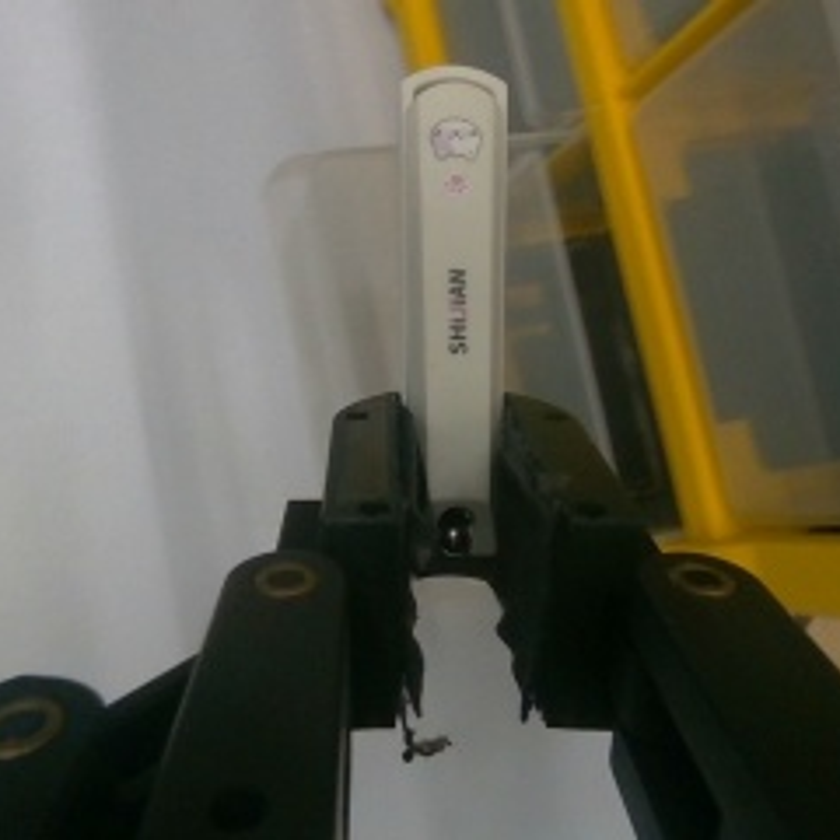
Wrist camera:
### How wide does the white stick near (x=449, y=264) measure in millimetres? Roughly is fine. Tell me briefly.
About 11 mm.

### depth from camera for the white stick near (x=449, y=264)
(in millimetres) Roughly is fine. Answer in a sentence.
The depth is 83 mm.

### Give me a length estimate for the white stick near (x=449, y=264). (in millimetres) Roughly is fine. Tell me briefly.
Best guess, 52 mm.

